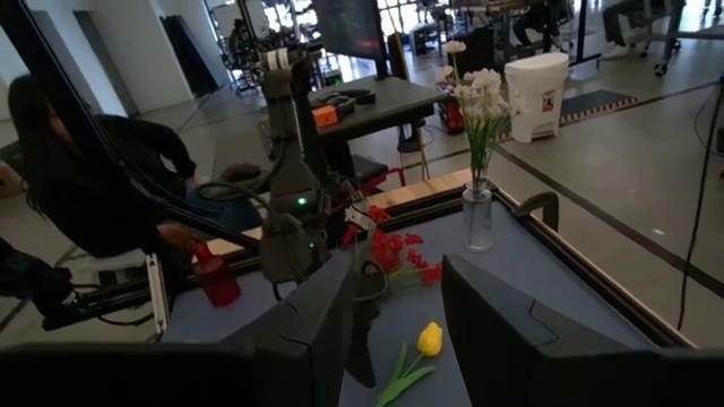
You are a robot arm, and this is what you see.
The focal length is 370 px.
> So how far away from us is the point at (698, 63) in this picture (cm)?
386 cm
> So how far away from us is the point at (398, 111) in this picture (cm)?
114 cm
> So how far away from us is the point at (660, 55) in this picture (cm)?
436 cm
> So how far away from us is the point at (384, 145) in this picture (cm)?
348 cm
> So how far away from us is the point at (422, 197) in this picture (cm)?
89 cm
